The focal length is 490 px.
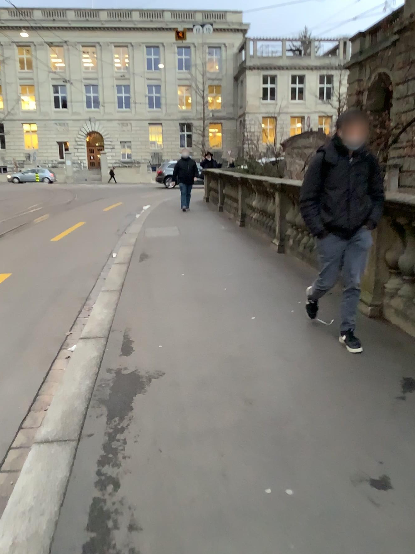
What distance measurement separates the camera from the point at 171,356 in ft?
12.2

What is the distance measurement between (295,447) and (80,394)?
56.6 inches

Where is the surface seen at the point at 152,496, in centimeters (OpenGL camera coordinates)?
(-24, -97, -218)

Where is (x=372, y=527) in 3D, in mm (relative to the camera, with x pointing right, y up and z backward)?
(652, -989, -1965)

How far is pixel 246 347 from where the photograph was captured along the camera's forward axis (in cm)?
382

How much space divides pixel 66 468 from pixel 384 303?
10.0 feet

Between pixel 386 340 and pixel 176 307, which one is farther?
pixel 176 307

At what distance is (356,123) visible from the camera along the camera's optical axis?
355 cm

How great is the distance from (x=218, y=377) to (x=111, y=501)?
1301mm

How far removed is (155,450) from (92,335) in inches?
76.4

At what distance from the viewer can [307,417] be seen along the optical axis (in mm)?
2778

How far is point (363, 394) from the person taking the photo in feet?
9.86

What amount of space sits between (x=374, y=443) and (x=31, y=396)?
7.25 ft

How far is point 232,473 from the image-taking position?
2319 millimetres

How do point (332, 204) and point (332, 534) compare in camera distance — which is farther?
point (332, 204)

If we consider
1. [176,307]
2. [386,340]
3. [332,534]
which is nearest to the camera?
[332,534]

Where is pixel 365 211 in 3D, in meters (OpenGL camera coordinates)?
(1.14, 0.47, -3.58)

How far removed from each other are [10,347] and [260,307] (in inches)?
89.6

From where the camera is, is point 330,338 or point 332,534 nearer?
point 332,534

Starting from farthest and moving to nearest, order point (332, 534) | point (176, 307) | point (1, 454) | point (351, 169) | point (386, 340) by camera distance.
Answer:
1. point (176, 307)
2. point (386, 340)
3. point (351, 169)
4. point (1, 454)
5. point (332, 534)

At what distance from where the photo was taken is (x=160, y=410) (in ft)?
9.58

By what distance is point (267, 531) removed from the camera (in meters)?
1.95

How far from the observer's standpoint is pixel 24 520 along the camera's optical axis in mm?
2075
